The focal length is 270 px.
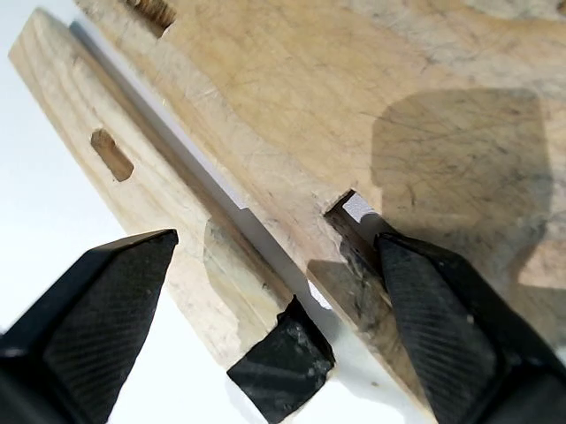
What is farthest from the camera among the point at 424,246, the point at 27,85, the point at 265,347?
the point at 27,85

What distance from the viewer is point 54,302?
0.183ft

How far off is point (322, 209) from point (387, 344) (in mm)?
49

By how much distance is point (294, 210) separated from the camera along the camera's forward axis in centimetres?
9.7

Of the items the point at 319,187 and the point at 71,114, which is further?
the point at 71,114

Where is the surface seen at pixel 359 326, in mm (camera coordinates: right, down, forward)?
(24, 33, 87)

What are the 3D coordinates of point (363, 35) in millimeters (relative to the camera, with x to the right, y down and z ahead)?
(30, -72, 101)

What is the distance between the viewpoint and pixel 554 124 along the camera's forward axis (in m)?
0.081

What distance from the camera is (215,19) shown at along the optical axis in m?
0.126

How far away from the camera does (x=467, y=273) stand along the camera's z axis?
0.210ft

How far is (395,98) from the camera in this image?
0.097m

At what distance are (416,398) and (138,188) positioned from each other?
0.133 meters

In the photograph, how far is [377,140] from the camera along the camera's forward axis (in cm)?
10.0

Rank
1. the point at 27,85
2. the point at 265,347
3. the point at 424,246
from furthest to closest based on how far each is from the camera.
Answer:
the point at 27,85 → the point at 265,347 → the point at 424,246

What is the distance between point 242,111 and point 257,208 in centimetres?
4.6

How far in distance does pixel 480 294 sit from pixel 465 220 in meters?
0.039

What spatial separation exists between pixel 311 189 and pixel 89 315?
0.073 m

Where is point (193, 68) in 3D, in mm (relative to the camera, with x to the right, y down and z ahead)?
(-43, -75, 128)

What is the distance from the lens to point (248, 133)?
111 millimetres

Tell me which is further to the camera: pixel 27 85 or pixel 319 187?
pixel 27 85

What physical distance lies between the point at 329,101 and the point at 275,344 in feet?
0.321

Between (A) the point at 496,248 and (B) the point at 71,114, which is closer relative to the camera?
(A) the point at 496,248

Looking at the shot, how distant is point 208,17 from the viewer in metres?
0.127
